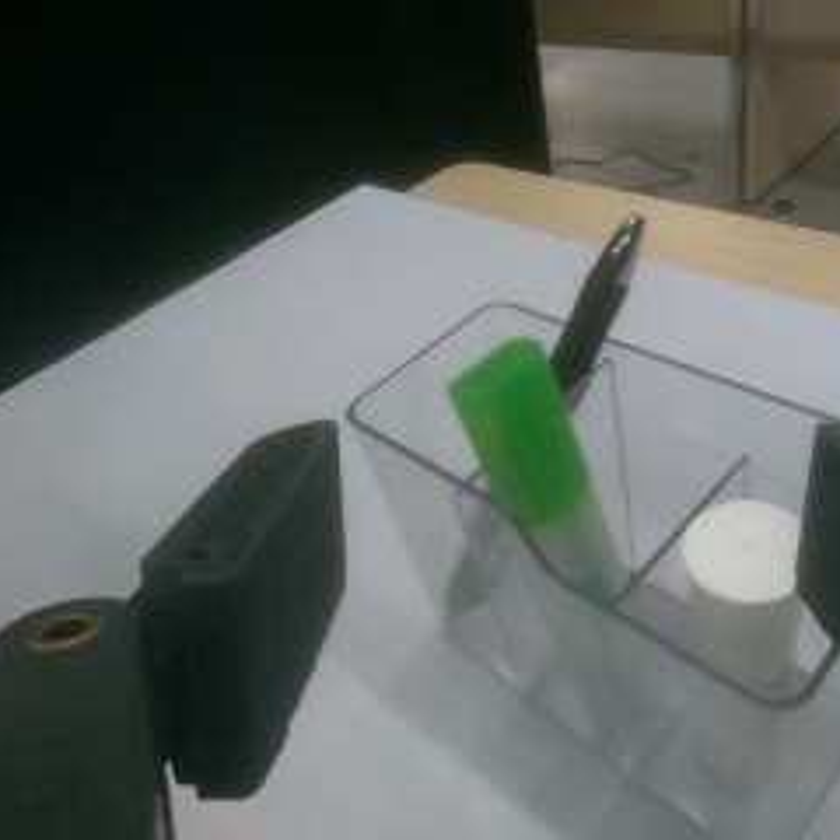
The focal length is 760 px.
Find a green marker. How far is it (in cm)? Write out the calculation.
Location: (505, 393)
Endpoints: (497, 495), (581, 461)
Size in the image = √((581 - 497)² + (495 - 461)²) = 91 px
Physical size ≈ 2.2 cm
Depth = focal length × physical size / size in the image = 760 × 2.2 / 91 = 18.4 cm
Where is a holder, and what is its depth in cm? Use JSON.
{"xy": [736, 747], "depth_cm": 15.6}
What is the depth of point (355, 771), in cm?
23.4
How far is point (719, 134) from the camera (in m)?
2.136
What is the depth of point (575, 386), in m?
0.206
